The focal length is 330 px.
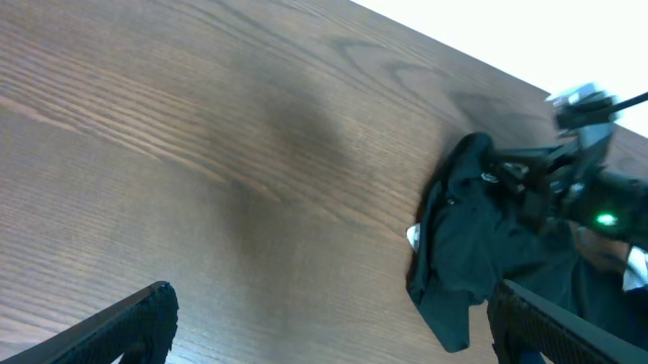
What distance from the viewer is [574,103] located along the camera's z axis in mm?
277

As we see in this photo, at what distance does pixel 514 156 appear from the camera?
0.357m

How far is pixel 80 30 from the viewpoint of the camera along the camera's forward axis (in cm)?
37.0

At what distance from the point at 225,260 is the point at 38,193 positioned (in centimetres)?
18.3

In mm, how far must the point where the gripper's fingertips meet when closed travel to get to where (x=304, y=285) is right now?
263

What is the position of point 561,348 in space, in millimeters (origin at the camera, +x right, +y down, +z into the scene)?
(45, 32, 63)

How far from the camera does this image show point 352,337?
0.343 metres

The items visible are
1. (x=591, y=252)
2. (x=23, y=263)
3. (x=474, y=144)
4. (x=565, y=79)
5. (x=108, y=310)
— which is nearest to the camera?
(x=108, y=310)

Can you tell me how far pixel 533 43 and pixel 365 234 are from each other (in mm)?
408

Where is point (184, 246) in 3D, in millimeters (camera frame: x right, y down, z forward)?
(-142, 63, 326)

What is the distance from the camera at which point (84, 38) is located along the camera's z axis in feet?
1.207

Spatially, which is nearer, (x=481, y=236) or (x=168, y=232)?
(x=168, y=232)

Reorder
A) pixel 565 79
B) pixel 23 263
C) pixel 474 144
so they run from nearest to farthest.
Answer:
pixel 23 263 → pixel 474 144 → pixel 565 79

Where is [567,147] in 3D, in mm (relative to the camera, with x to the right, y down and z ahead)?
(236, -35, 320)

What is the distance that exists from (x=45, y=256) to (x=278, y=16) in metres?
0.389

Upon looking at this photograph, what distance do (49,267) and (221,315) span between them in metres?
0.157

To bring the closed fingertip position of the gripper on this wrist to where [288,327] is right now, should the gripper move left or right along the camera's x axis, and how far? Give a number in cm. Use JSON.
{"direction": "left", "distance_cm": 3.8}

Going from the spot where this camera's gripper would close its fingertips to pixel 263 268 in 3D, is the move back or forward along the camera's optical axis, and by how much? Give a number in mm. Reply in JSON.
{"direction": "forward", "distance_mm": 246}

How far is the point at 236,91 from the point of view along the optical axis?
0.401 meters

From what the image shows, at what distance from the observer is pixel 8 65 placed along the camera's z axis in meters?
0.336

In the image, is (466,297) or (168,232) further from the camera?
(466,297)

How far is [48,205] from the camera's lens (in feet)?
0.997

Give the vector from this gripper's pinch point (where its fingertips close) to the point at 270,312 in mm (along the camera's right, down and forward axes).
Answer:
(-55, 97, 233)

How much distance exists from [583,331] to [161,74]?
428mm

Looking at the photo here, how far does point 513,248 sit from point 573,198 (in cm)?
12.3

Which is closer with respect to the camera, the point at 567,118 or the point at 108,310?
the point at 108,310

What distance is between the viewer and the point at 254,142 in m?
0.385
